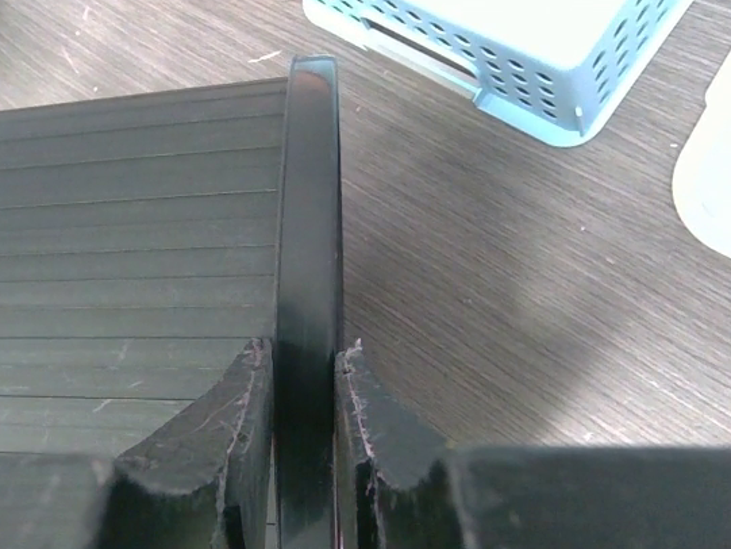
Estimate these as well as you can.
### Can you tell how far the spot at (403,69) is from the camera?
362 millimetres

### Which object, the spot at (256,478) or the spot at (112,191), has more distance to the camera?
the spot at (112,191)

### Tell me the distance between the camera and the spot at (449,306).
343 millimetres

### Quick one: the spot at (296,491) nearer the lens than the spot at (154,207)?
yep

